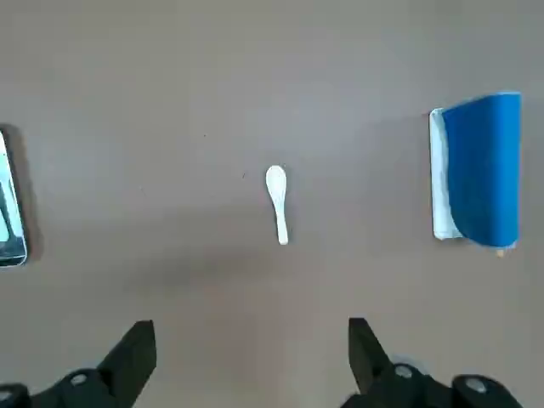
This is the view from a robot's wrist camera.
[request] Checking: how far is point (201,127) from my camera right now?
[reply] about 595mm
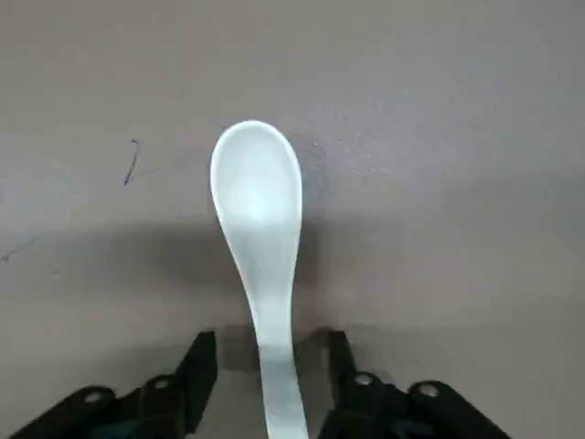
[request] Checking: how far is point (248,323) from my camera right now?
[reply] about 157mm
